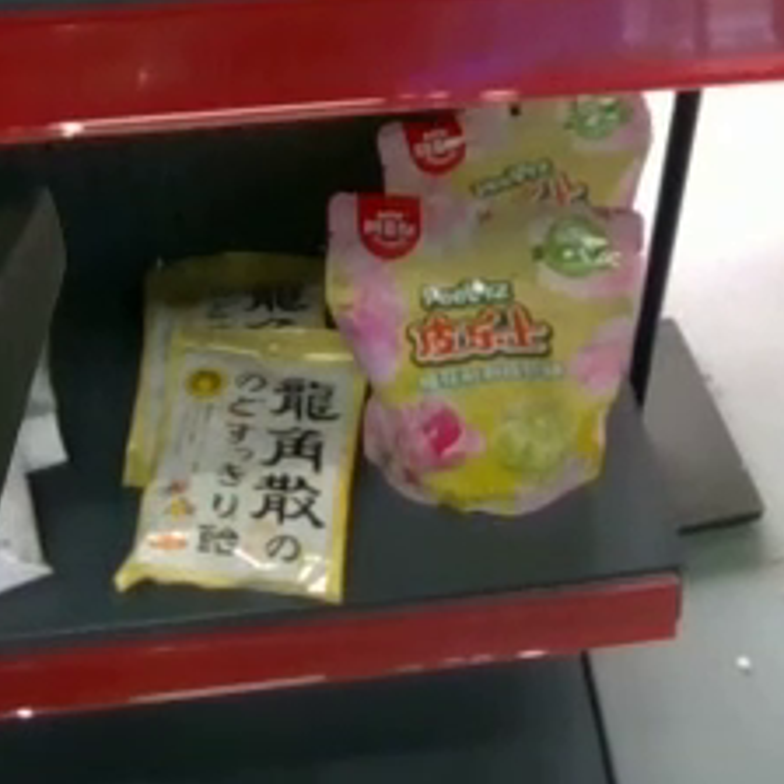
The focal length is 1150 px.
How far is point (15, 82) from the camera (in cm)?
36.2
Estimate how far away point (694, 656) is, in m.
1.266
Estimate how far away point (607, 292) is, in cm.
63.2
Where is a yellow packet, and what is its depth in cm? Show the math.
Position in the image: (243, 509)
Edge pixels: (160, 452), (351, 475)
Apparent span = sqrt((351 - 160)^2 + (475 - 452)^2) = 192 px
Real span: about 12.2 cm
Distance from the camera = focal length * real span / apparent span = 1150 * 12.2 / 192 = 73.1 cm
